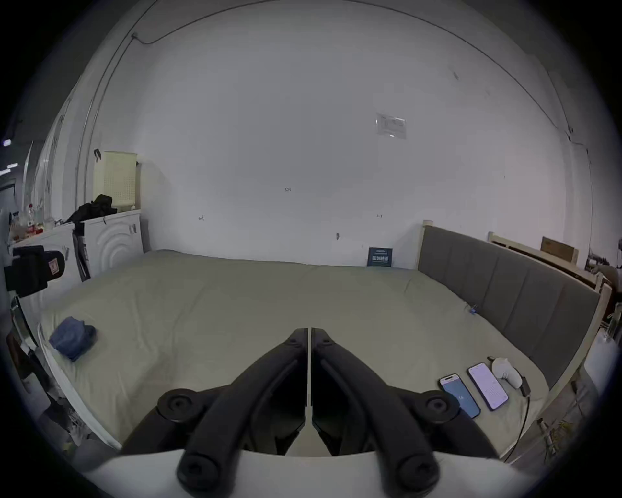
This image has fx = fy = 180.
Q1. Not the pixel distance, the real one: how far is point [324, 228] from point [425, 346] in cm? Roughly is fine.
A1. Around 88 centimeters, point to point.

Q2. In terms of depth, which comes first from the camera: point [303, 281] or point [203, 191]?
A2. That's point [303, 281].

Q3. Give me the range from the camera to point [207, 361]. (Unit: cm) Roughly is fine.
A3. About 35 centimeters.

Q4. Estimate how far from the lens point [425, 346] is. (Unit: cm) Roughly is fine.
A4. It's about 43 centimeters away.

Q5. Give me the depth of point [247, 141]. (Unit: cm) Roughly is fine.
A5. Roughly 102 centimeters from the viewpoint.

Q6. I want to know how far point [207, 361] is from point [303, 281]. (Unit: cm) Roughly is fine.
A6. About 59 centimeters, straight-line.

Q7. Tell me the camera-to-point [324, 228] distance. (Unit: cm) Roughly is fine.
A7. Estimated at 116 centimeters.

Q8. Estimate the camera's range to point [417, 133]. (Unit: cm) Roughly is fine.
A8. It's 98 centimeters away.

